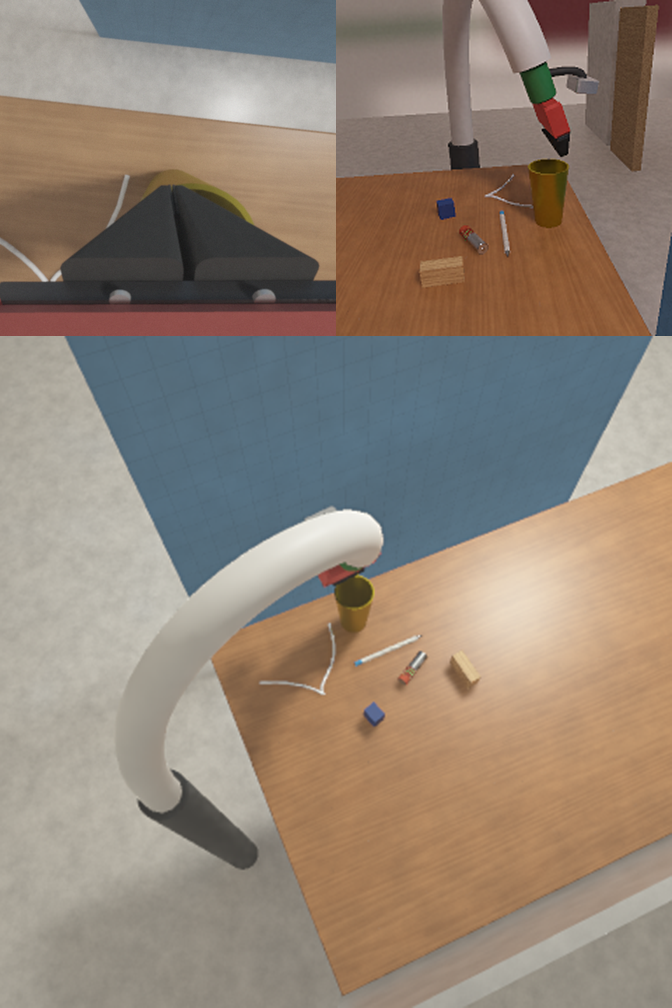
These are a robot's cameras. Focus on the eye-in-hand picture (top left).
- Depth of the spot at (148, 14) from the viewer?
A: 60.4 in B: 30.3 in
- B
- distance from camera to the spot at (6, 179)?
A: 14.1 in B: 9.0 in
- B
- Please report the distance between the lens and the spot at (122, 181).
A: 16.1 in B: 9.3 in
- B
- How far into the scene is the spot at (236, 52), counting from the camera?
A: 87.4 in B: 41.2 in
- B
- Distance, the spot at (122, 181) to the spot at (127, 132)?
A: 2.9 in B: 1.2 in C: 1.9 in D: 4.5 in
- C
